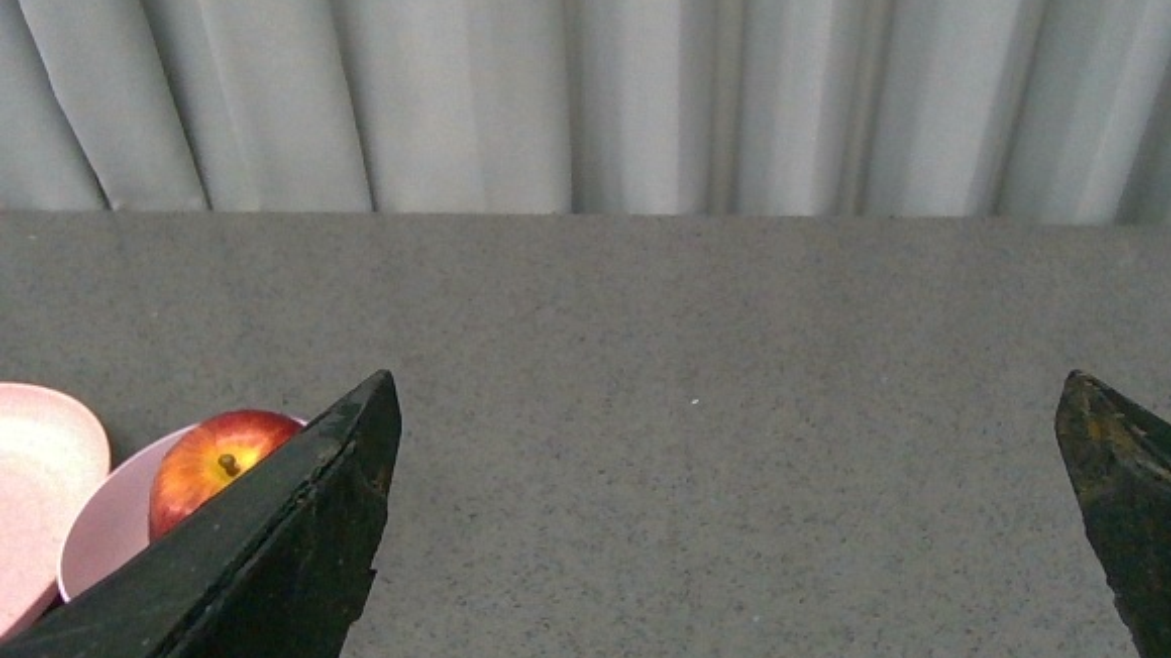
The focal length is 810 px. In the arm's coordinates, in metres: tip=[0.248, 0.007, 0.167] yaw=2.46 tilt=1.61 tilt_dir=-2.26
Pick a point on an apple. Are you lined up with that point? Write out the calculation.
Apple: at (227, 445)
Going straight down, the gripper lands: below the picture
Error right in the picture: about -0.189 m
Error up in the picture: about 0.175 m
Picture right, in the arm's axes = (cos(yaw), sin(yaw)) = (cos(2.46), sin(2.46)) = (-0.777, 0.630)
Picture up, in the arm's axes = (-sin(yaw), cos(yaw)) = (-0.630, -0.777)
Move = error right * picture right + error up * picture up = -0.189 * (-0.777, 0.630) + 0.175 * (-0.630, -0.777) = (0.037, -0.255) m
Goal = tip + move = (0.248, 0.007) + (0.037, -0.255) = (0.285, -0.248) m
Length of the move = sqrt(0.037^2 + (-0.255)^2) = 0.258 m
Lined up (within 0.02 m)? 0.258 >= 0.02, so no
